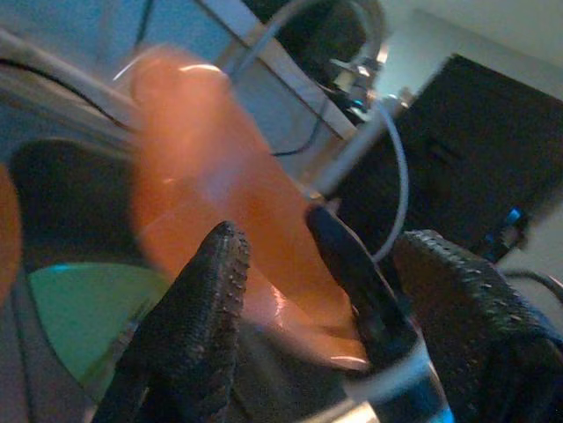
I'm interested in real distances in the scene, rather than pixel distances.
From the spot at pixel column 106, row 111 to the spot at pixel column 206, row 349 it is fifty-one centimetres.
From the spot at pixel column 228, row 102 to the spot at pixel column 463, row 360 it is twenty-three centimetres.
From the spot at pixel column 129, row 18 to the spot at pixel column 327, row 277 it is forty-one centimetres.
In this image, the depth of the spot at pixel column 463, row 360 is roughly seven centimetres.
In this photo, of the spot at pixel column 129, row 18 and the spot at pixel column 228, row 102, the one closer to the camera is the spot at pixel column 228, row 102.
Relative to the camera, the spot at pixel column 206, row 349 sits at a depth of six centimetres.
